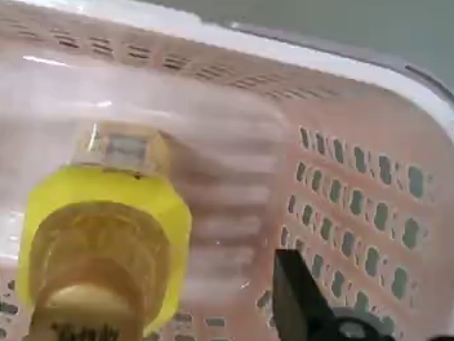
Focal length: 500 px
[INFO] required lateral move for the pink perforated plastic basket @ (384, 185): right
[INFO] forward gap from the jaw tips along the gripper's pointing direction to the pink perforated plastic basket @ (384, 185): 7.9 cm
